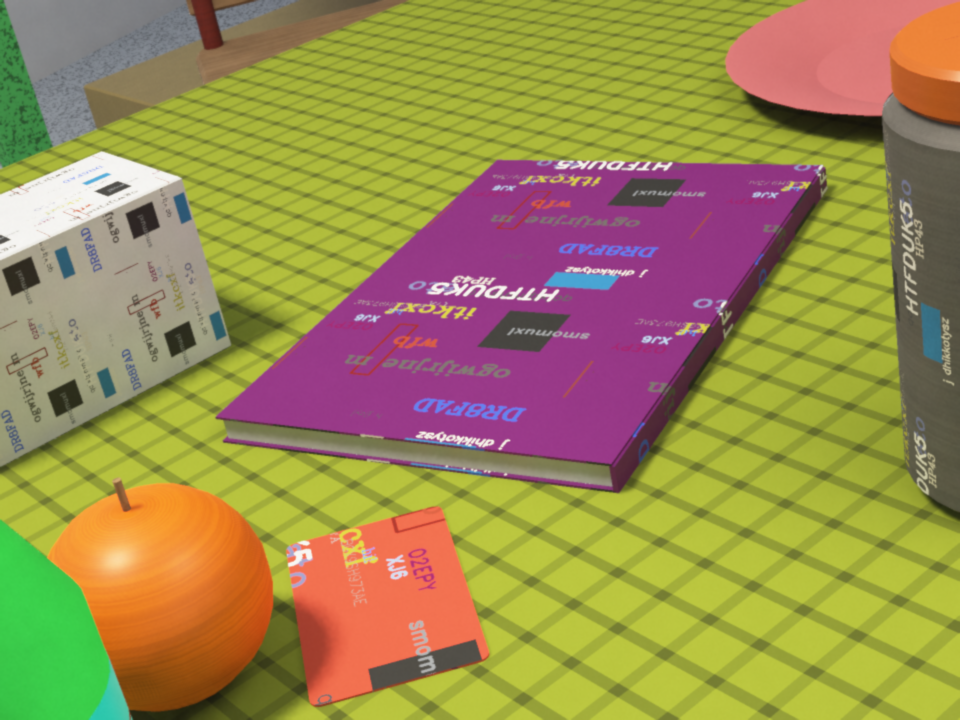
### The book at <536, 322> vs the card at <382, 606>: is the first one nearer the camera? Return JSON.
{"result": false}

### Which object has the greater depth, pixel <435, 275> or pixel <915, 228>? Return JSON.
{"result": "pixel <435, 275>"}

### How far does pixel <494, 481> lie from the point of view of this shot? (in mm) Return JSON.
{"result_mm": 537}

### Order pixel <211, 72> and pixel <302, 649> by distance to the camera: which is closest? Return JSON.
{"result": "pixel <302, 649>"}

### Tell me the distance from the viewpoint to pixel <508, 125>. (in mm) Return JSON.
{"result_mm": 843}

